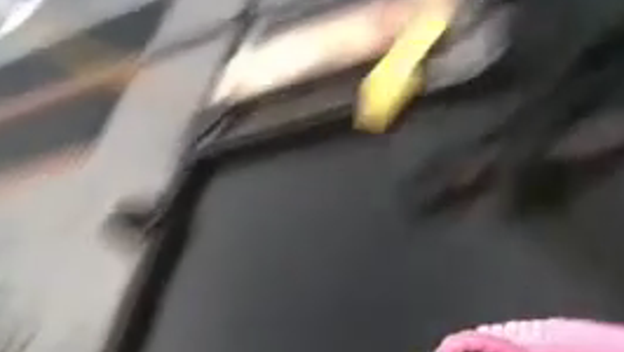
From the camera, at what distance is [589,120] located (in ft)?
0.929

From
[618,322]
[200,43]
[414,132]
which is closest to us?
[618,322]

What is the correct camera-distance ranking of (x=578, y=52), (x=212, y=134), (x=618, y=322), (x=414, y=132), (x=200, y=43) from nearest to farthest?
(x=578, y=52)
(x=618, y=322)
(x=414, y=132)
(x=212, y=134)
(x=200, y=43)

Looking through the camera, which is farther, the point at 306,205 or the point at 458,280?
the point at 306,205

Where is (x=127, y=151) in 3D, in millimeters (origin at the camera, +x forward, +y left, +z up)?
(2934, 680, 84)

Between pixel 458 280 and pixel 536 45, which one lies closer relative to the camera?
pixel 536 45

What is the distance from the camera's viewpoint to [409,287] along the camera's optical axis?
55.2cm

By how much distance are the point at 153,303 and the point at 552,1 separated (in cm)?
51.8

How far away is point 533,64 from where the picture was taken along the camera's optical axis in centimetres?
29.4

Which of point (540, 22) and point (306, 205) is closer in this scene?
point (540, 22)

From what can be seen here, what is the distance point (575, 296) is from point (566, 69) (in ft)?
0.759

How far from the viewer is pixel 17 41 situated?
441.2 cm

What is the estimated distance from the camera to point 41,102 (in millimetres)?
3686

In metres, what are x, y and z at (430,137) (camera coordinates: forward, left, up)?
(0.650, -0.102, 0.032)

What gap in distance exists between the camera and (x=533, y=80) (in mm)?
292

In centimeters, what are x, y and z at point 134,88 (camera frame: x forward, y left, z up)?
(326.2, 72.0, 35.2)

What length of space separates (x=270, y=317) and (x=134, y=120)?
8.418 ft

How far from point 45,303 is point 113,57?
4.574ft

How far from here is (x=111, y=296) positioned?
7.852 feet

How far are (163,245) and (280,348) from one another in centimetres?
21.3

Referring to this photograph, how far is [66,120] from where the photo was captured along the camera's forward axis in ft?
11.194

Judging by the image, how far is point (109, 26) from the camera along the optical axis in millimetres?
3842

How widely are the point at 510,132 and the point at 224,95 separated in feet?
2.017
